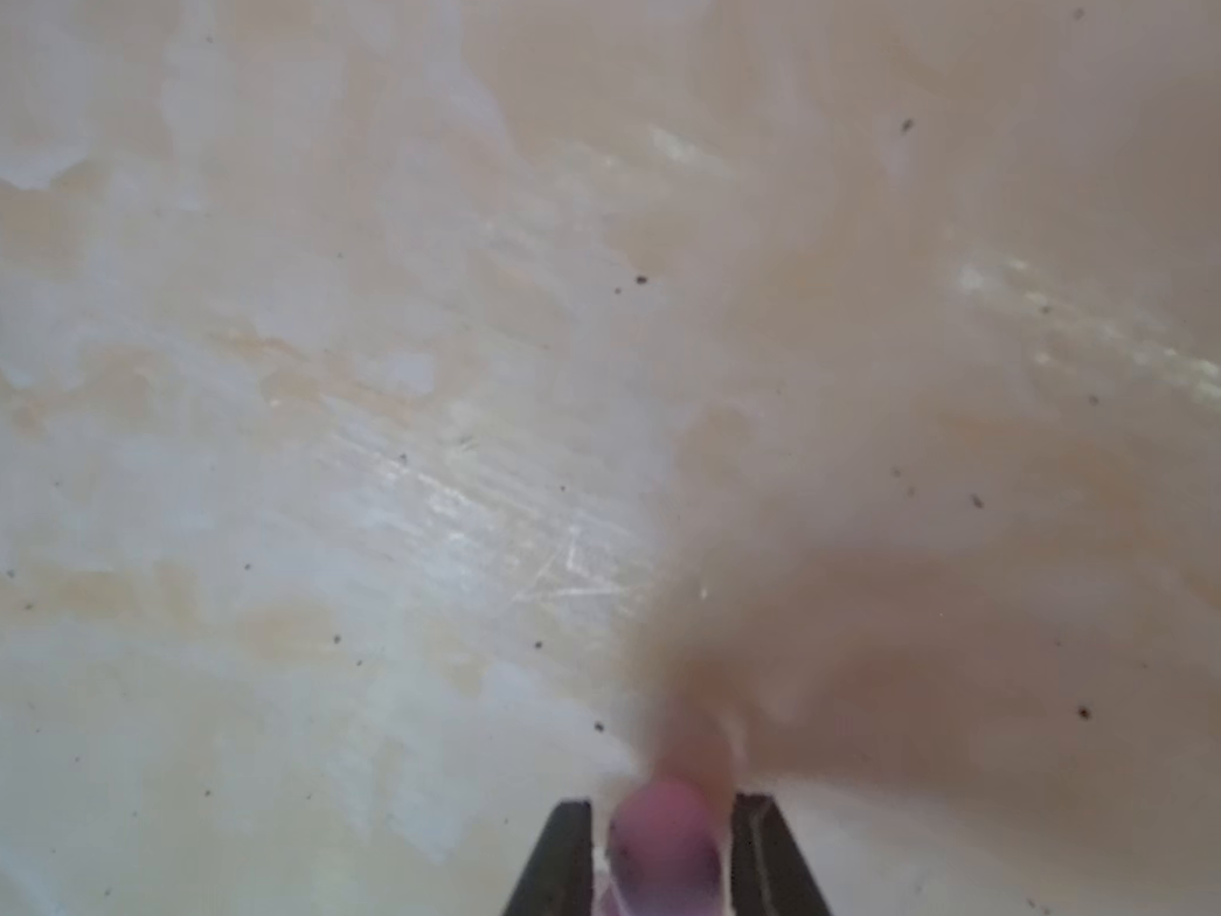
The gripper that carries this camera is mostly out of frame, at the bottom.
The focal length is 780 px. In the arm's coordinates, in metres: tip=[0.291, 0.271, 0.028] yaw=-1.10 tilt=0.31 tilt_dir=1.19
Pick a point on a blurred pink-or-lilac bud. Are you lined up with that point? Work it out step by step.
Blurred pink-or-lilac bud: at (663, 872)
Going straight down, the gripper lands at: (660, 840)
Offset right in the image ≈ 0.000 m
Offset up in the image ≈ -0.002 m
Image right, in the arm's axes = (cos(yaw), sin(yaw)) = (cos(-1.10), sin(-1.10)) = (0.454, -0.891)
Image up, in the arm's axes = (-sin(yaw), cos(yaw)) = (0.891, 0.454)
Move = offset right × image right + offset up × image up = 0.000 × (0.454, -0.891) + (-0.002) × (0.891, 0.454) = (-0.002, -0.001) m
Goal = tip + move = (0.291, 0.271) + (-0.002, -0.001) = (0.289, 0.270) m
Distance to move = √((-0.002)² + (-0.001)²) = 0.002 m
Lined up (within 0.02 m)? 0.002 < 0.02, so yes
